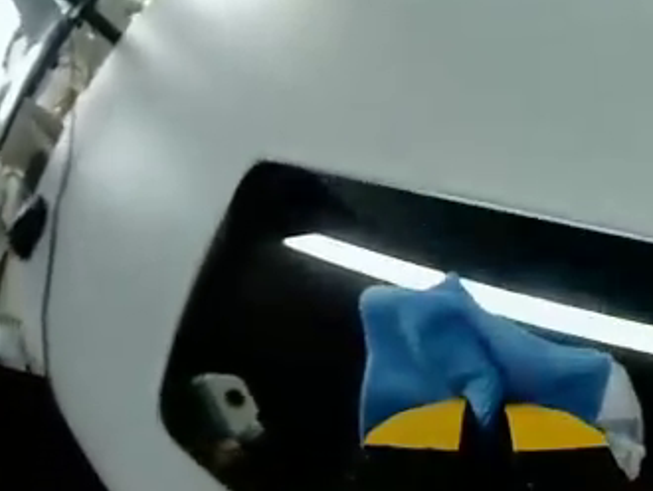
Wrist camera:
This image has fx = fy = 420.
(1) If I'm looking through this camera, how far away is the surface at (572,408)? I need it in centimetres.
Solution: About 9.6 cm.
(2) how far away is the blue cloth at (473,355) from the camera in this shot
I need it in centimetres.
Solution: Maybe 10.7 cm.
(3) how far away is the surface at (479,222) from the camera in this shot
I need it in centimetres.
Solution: It's roughly 15.0 cm from the lens.
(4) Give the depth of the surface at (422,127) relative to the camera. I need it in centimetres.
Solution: Roughly 18.5 cm from the viewpoint.
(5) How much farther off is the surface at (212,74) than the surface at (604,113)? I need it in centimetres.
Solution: About 18.0 cm further away.
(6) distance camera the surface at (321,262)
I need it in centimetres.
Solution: Around 18.4 cm.
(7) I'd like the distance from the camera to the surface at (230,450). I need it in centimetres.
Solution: Roughly 18.1 cm.
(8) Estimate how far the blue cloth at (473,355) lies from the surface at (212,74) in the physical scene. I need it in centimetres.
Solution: Around 30.4 cm.
